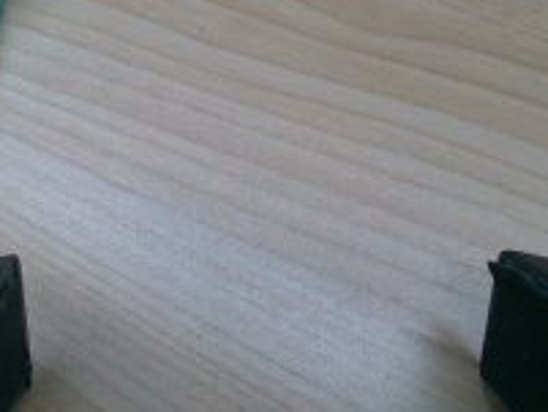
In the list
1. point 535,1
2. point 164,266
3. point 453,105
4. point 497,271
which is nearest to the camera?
point 497,271

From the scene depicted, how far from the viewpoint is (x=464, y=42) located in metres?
0.151

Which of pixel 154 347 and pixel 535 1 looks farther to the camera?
pixel 535 1

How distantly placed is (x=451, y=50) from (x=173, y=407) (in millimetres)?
106

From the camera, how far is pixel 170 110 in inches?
5.18

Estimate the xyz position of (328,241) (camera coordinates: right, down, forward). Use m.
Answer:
(0.010, 0.007, 0.118)

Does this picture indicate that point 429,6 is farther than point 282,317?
Yes

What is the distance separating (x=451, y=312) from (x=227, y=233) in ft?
0.145

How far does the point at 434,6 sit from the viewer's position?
157 mm

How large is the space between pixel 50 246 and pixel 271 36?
7.4cm

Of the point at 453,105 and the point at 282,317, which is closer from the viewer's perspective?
the point at 282,317

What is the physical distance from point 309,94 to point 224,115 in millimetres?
20

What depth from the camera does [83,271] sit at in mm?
109

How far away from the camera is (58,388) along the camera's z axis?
0.097m

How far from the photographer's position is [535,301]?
81 millimetres

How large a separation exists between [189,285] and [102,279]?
17 millimetres

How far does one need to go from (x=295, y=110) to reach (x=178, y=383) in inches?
2.59

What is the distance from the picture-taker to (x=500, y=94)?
0.143 m

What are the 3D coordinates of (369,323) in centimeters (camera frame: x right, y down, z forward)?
(1.7, 2.2, 11.0)

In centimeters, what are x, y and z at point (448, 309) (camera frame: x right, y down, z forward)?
(3.2, 1.9, 11.3)

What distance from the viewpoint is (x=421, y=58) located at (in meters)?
0.147

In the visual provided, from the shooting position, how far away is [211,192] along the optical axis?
12.1cm

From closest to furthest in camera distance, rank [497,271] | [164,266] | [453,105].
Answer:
1. [497,271]
2. [164,266]
3. [453,105]
